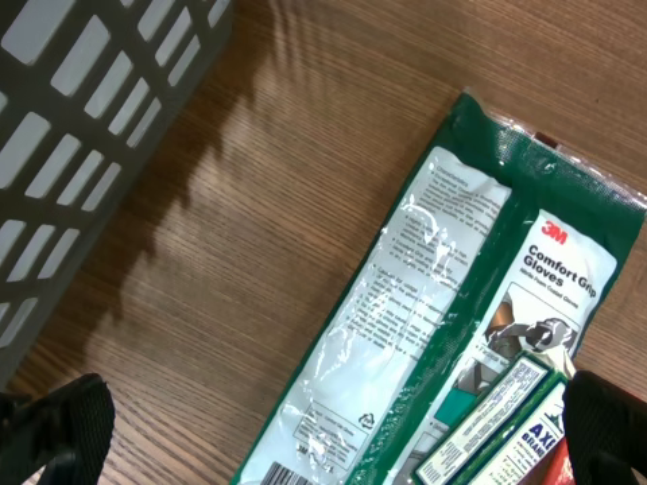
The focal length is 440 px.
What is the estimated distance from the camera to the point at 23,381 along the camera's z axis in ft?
0.830

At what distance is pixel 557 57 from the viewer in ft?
0.886

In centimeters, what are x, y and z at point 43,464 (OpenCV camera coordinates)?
(-4.6, 3.7, 7.4)

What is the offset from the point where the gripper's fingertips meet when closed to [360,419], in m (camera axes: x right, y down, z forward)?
(0.016, 0.059, 0.133)

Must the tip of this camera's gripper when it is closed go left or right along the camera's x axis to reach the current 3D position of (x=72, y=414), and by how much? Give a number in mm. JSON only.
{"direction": "left", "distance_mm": 49}

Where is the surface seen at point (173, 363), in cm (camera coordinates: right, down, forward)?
(-8.6, 6.9, 25.3)

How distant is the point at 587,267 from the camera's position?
243mm

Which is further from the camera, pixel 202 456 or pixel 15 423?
pixel 202 456

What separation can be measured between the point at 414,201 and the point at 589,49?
15.7cm

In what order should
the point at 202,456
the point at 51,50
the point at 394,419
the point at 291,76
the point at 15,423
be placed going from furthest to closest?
the point at 291,76 → the point at 202,456 → the point at 394,419 → the point at 51,50 → the point at 15,423

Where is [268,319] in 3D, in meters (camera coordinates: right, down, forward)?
(-0.031, 0.045, 0.255)

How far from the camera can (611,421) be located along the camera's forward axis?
2.83 inches

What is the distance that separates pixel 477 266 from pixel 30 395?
261 millimetres

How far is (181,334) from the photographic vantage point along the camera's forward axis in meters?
0.254

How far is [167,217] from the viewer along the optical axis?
26.2 cm

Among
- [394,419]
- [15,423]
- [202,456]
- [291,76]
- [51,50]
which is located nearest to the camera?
[15,423]

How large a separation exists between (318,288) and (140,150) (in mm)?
121

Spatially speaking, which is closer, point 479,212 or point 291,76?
point 479,212

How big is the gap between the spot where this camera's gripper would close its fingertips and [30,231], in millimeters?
144

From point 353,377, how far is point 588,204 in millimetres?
173

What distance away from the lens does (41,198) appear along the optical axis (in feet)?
0.546

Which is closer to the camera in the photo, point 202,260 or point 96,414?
point 96,414

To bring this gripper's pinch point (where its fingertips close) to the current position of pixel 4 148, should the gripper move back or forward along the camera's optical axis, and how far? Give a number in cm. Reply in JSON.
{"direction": "forward", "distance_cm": 4.1}

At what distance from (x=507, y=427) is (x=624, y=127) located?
0.653ft

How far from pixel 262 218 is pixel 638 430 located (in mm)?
217

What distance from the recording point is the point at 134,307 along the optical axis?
0.841 feet

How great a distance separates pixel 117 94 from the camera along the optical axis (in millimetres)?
176
